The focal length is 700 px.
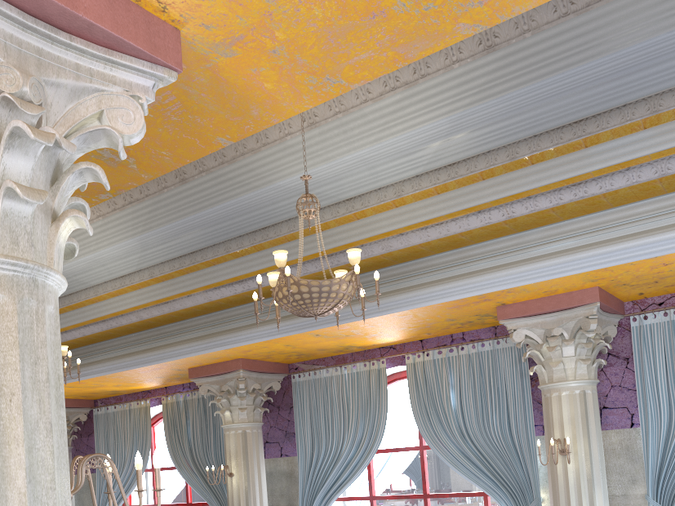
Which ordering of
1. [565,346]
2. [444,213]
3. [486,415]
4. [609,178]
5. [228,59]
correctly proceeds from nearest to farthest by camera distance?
[228,59], [609,178], [444,213], [565,346], [486,415]

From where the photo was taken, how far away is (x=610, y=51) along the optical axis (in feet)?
18.1

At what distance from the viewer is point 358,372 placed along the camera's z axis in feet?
31.2

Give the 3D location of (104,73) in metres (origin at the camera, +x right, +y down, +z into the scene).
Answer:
(-0.77, -0.57, 2.50)

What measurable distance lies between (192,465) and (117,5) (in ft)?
31.4

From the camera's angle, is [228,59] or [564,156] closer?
[228,59]

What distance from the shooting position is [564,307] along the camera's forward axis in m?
7.19

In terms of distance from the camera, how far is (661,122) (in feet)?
18.9

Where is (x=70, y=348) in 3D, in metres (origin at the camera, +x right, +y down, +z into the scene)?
(-4.20, 1.47, 10.88)

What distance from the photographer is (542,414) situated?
812cm

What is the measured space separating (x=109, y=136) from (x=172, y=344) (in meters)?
7.11

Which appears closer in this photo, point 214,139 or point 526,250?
point 214,139

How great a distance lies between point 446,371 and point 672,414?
2.63 metres

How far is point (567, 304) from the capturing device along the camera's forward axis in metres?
7.18

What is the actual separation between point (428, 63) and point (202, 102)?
3313mm

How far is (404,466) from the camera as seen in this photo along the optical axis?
9.54 meters

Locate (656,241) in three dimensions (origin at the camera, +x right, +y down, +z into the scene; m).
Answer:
(2.66, -0.07, 6.11)

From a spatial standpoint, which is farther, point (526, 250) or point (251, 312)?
point (251, 312)

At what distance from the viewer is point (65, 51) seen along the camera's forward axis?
2405 mm

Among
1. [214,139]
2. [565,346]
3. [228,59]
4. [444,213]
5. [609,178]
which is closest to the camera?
[228,59]

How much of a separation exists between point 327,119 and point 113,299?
4237 mm

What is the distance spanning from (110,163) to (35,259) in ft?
4.80

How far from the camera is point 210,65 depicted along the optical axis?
2.93m
